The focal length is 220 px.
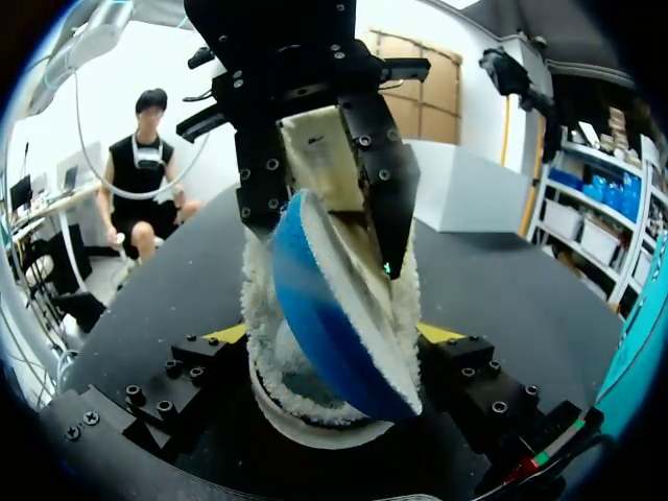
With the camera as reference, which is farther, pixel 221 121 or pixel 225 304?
pixel 225 304

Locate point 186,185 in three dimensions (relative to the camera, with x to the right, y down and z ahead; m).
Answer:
(-1.088, -0.452, 1.331)

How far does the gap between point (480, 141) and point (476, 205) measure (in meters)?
1.347

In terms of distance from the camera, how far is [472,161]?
0.286 meters

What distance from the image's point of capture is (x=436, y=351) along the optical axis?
7.4 centimetres

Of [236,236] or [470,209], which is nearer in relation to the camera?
[236,236]

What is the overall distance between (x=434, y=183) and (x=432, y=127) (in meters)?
1.316

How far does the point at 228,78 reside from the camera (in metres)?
0.077

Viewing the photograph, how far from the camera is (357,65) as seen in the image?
78 mm

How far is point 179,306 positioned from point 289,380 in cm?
12.2

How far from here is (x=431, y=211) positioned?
1.123ft

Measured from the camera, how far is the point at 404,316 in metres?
0.083

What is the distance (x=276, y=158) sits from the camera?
0.093m

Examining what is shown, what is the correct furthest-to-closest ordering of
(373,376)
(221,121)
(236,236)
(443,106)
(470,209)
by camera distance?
(443,106) → (470,209) → (236,236) → (221,121) → (373,376)

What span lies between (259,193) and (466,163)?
12.91 inches

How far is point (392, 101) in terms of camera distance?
1184 mm

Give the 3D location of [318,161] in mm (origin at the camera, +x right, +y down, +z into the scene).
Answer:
(-8, -45, 110)

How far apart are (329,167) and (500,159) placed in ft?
5.132

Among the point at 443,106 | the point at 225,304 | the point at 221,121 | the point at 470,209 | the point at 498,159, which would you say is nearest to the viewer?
the point at 221,121

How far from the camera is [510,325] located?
13.5 centimetres

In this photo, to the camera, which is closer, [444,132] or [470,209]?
[470,209]

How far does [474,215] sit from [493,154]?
1271 mm

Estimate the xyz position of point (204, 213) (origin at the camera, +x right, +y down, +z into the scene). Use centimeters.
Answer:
(-21.5, -5.5, 32.1)
